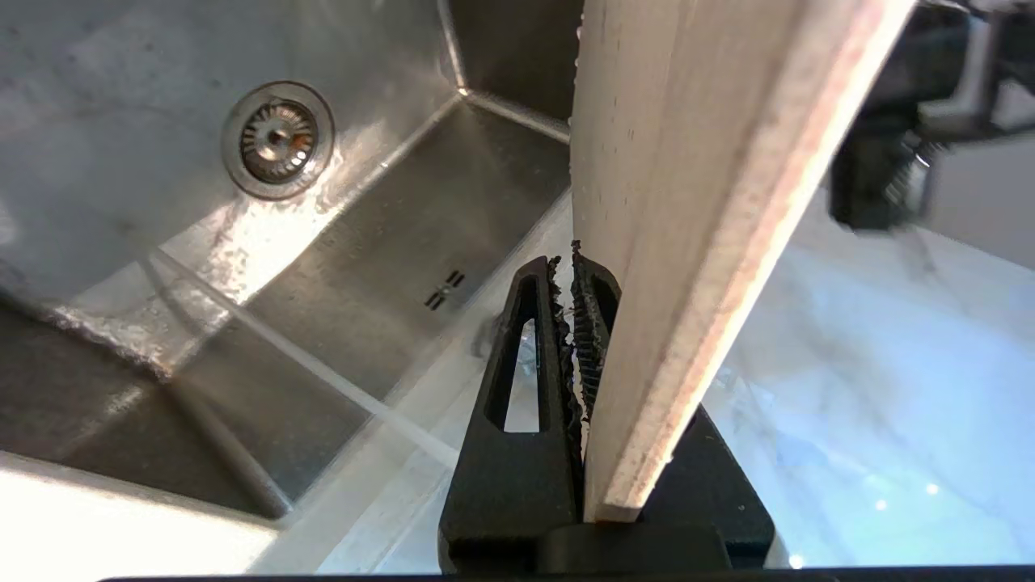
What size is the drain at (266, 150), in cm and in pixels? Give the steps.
True span: about 11.5 cm
Edge pixels: (235, 182), (319, 98)
Span in pixels = sqrt((319 - 235)^2 + (182 - 98)^2) = 119 px
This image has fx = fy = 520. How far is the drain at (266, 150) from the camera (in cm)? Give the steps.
Distance from the camera = focal length * true span / span in pixels = 520 * 11.5 / 119 = 50.3 cm
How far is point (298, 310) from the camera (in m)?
0.539
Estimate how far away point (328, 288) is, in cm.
54.8
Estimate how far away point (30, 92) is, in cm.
34.0
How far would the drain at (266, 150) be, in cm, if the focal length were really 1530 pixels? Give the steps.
Distance from the camera = focal length * true span / span in pixels = 1530 * 11.5 / 119 = 147.9 cm
